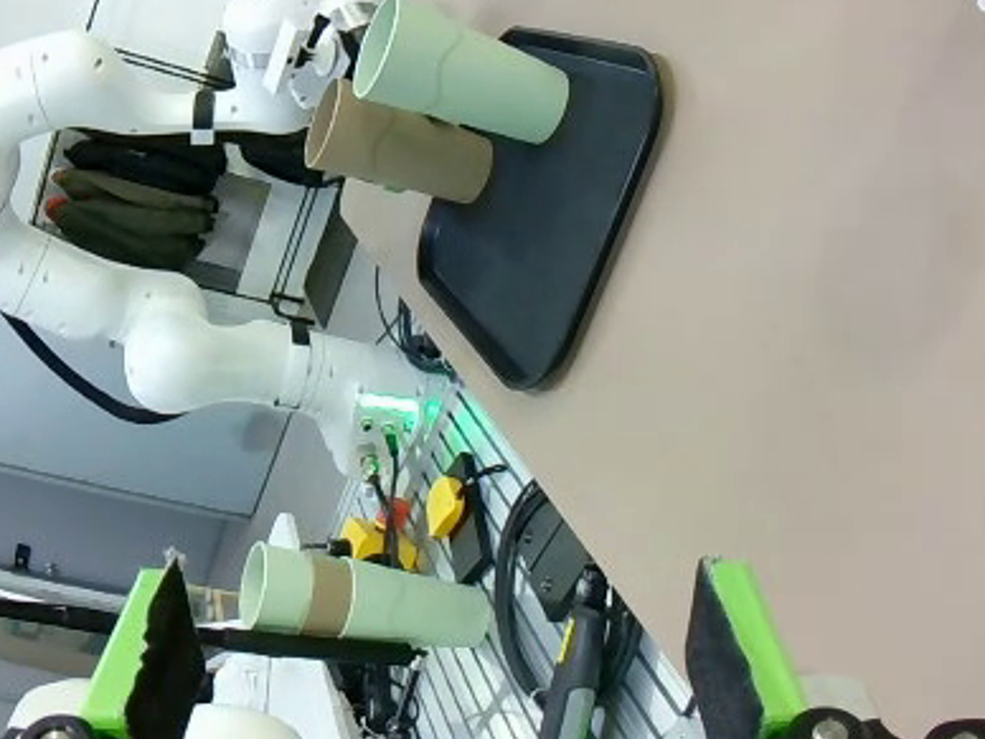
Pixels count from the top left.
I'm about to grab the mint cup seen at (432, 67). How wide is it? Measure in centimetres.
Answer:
7.4
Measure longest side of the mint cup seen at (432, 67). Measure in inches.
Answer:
6.7
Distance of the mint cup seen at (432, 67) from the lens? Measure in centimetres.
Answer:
67.0
